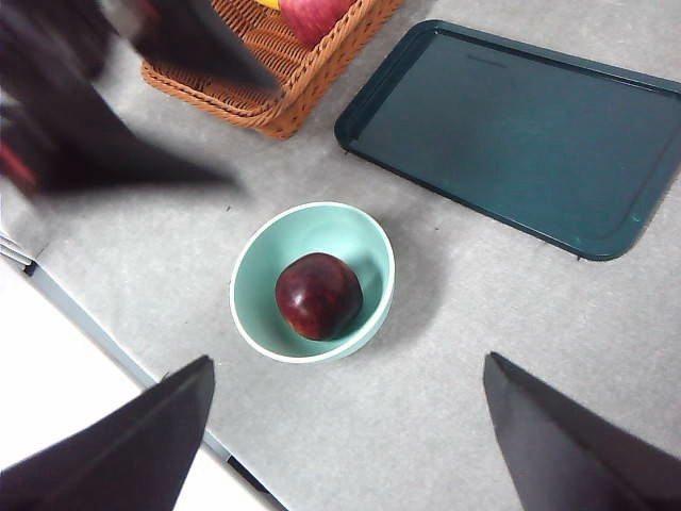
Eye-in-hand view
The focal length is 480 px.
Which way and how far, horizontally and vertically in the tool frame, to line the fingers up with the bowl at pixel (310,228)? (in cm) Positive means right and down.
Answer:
(-3.1, 4.6)
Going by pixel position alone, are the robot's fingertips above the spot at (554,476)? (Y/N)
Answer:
Y
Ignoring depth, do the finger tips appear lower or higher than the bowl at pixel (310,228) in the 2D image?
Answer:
lower
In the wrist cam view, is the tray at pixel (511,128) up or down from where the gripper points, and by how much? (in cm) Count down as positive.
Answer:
-2.5
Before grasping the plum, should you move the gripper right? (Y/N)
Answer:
N
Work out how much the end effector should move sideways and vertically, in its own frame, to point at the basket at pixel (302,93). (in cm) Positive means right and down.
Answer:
(-4.2, -5.1)
